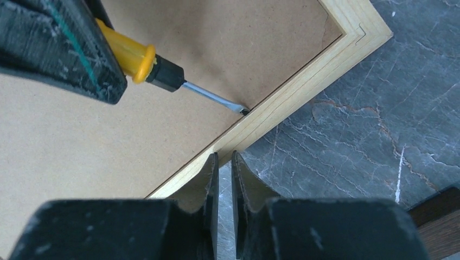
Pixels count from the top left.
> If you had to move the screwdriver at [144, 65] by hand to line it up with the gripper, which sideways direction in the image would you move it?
right
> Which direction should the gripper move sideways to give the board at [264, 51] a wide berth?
left
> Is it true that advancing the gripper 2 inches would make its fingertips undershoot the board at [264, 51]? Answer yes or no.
No
